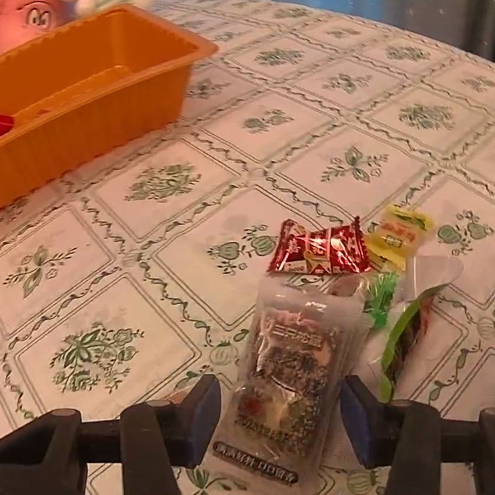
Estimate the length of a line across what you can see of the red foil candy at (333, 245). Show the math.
Real size ≈ 4.9 cm
Endpoints: (276, 248), (366, 244)
Size in the image = √((366 - 276)² + (248 - 244)²) = 90 px
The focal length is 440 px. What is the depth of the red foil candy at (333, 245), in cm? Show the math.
Depth = focal length × real size / size in the image = 440 × 4.9 / 90 = 24.0 cm
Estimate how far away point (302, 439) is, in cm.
15.7
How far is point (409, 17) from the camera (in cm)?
104.0
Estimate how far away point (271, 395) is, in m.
0.163
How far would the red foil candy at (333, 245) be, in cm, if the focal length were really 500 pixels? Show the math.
Depth = focal length × real size / size in the image = 500 × 4.9 / 90 = 27.2 cm
